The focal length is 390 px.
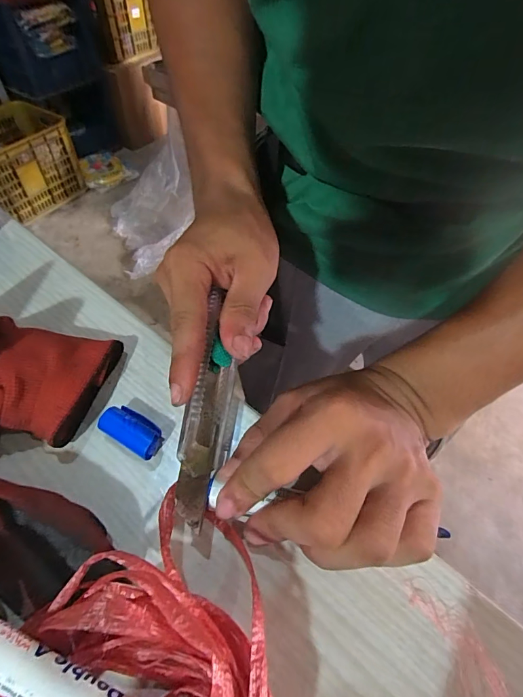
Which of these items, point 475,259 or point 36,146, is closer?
point 475,259

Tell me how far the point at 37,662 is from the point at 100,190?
2297 millimetres

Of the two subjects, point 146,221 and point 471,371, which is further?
point 146,221

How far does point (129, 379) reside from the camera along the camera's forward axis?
0.255 m

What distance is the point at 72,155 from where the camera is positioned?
1904 mm

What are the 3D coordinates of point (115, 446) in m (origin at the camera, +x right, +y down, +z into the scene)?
(-0.085, 0.057, 0.227)

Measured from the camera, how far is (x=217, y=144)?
0.915ft

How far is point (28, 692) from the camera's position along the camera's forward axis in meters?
0.133

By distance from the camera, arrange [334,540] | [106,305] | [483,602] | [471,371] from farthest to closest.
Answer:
[106,305]
[471,371]
[483,602]
[334,540]

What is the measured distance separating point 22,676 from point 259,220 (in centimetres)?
25.1

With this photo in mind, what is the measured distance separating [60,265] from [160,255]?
147.1 centimetres

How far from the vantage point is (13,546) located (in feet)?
0.573

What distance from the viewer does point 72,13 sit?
1.798 meters

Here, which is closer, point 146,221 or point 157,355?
point 157,355

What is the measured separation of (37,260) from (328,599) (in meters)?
0.324

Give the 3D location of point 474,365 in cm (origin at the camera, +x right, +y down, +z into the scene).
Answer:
(11.9, 1.0, 21.8)

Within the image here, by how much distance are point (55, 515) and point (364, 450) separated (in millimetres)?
149

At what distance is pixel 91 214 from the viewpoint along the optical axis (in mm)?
1948

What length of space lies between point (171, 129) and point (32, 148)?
628 millimetres

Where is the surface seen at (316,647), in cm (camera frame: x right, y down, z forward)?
(2.4, 13.3, 17.1)

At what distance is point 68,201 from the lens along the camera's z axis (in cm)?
194.6

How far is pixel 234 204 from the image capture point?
0.263 m

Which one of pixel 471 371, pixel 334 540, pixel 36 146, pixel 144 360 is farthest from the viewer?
pixel 36 146
